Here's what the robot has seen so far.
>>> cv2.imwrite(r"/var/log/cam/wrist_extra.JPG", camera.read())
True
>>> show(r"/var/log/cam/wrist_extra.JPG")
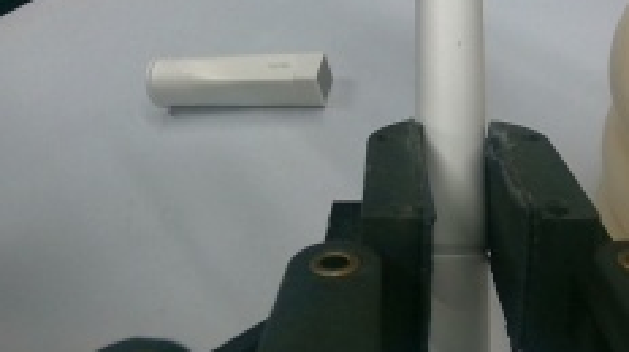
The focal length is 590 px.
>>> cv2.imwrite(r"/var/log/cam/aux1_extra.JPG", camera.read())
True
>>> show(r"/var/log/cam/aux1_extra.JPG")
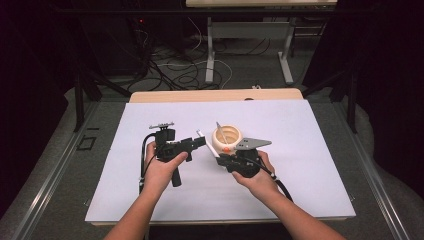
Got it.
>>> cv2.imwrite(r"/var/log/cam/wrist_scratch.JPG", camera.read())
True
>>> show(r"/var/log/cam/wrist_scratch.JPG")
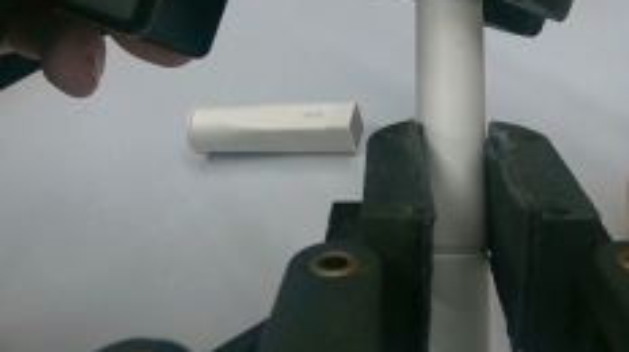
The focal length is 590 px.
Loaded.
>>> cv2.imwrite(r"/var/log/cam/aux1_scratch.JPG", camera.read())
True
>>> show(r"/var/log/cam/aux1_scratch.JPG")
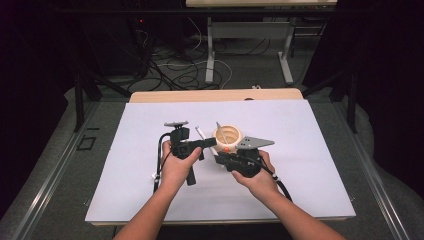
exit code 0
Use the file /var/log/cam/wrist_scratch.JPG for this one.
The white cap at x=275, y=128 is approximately 23 millimetres in width.
